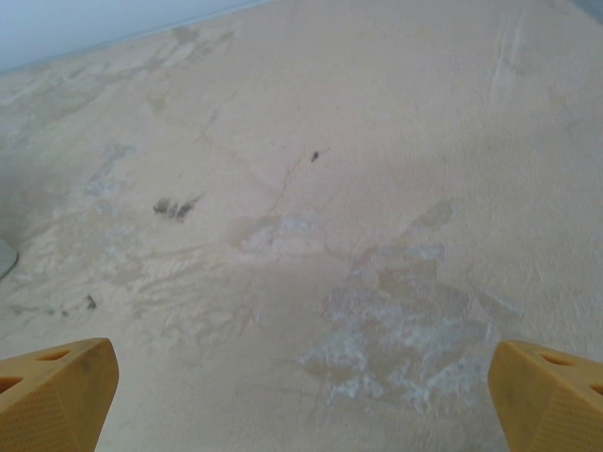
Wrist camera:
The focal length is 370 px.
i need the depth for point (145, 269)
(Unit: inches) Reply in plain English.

Point (145, 269) sits 8.7 inches from the camera.

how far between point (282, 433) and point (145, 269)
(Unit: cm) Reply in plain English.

As the crow flies, point (282, 433) to point (145, 269) is 12.3 centimeters.

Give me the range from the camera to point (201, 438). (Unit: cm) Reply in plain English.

The camera sees point (201, 438) at a depth of 16.0 centimeters.

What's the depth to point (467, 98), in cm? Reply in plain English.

Point (467, 98) appears at a camera distance of 24.9 centimeters.

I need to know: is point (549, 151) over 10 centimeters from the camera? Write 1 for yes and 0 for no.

1

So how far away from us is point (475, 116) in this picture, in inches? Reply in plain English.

Point (475, 116) is at a depth of 9.4 inches.

